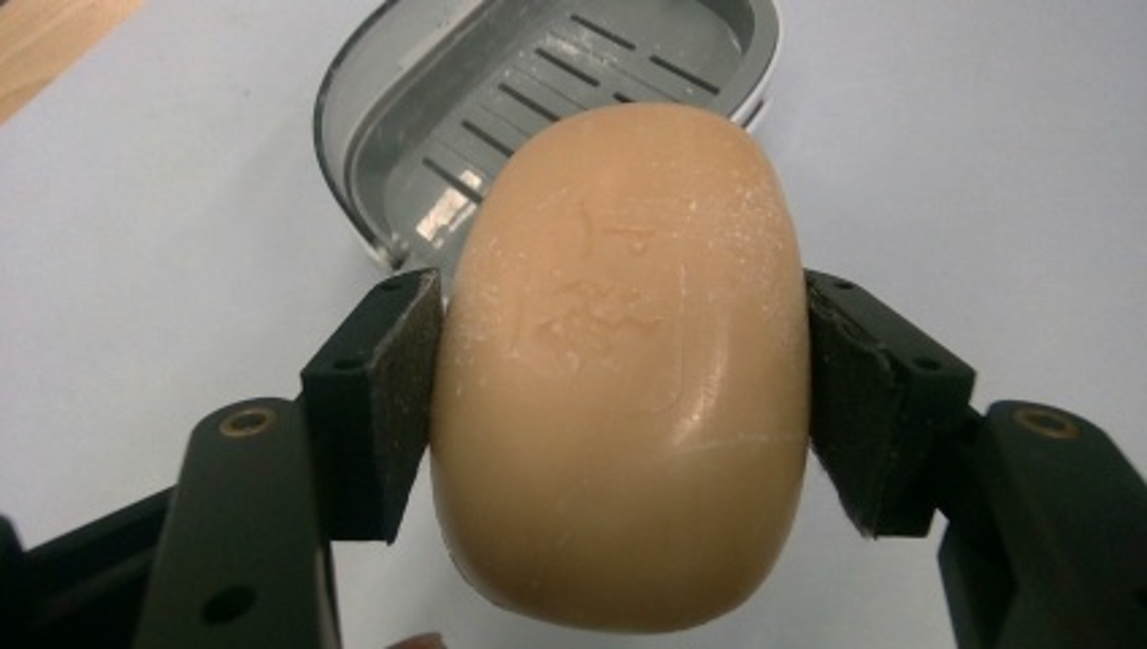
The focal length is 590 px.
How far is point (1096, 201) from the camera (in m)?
0.205
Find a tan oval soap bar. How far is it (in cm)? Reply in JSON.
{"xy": [618, 434], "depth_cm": 7.7}
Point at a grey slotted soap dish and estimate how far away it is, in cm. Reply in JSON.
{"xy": [461, 74], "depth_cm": 16.2}
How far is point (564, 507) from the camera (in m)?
0.077
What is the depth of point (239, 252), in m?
0.194
